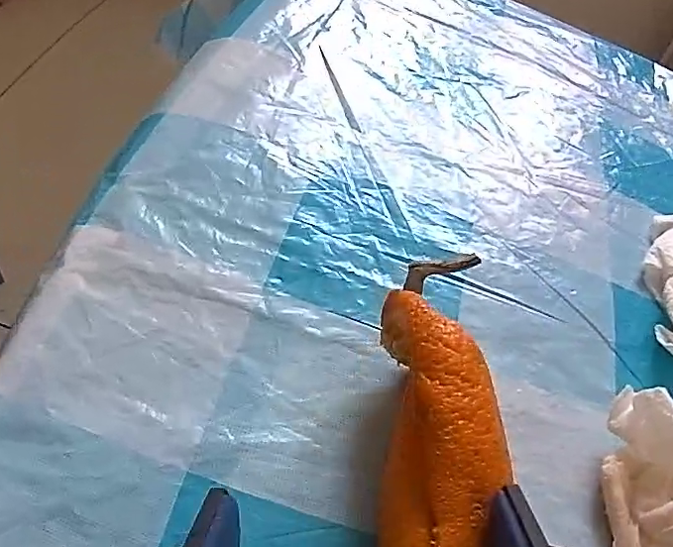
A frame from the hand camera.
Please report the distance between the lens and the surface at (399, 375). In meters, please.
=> 0.159
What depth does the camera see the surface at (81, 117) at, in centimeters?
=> 82.9
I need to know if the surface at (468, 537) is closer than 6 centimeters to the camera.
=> No
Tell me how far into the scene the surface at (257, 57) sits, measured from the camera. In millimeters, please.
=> 234
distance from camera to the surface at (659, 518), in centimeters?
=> 13.1
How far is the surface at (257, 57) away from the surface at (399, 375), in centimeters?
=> 14.4
